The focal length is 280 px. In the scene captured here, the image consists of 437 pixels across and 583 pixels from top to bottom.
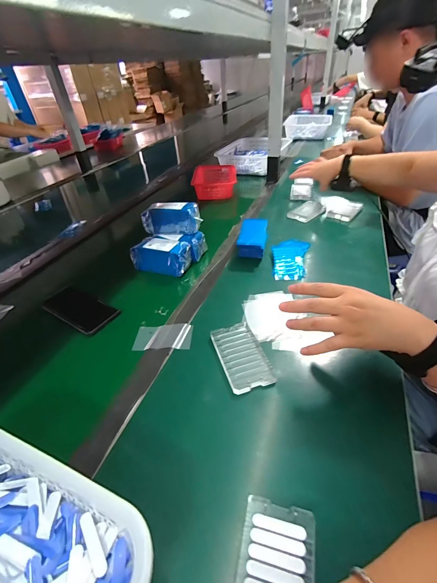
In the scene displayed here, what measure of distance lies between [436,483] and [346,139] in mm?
1555

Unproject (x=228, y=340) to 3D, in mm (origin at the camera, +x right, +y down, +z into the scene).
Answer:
(17, 81, 469)

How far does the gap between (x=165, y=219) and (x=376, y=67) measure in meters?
0.89

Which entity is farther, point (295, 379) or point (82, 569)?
point (295, 379)

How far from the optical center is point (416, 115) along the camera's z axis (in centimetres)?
81.0

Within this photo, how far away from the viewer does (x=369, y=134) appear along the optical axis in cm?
133.5

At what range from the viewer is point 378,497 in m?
0.31

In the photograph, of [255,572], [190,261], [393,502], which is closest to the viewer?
[255,572]

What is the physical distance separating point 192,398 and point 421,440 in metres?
0.49

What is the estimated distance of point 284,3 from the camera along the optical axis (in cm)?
75.0

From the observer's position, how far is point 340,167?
79.9 cm

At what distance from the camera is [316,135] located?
1.49 metres

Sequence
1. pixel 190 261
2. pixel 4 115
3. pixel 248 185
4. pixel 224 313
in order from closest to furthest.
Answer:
pixel 224 313 < pixel 190 261 < pixel 248 185 < pixel 4 115

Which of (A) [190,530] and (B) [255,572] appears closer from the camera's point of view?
(B) [255,572]

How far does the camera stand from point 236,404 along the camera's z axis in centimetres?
40.2

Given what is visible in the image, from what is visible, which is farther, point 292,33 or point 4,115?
point 4,115

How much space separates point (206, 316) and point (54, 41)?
1.25 metres

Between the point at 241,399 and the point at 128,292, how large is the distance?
0.33m

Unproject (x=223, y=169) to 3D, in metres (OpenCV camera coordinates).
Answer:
(0.020, -0.467, 1.080)

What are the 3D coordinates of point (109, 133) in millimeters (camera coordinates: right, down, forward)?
(-623, -904, 1614)

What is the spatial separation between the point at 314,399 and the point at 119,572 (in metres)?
0.29

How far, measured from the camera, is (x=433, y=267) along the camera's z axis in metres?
0.49

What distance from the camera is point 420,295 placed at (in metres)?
0.52
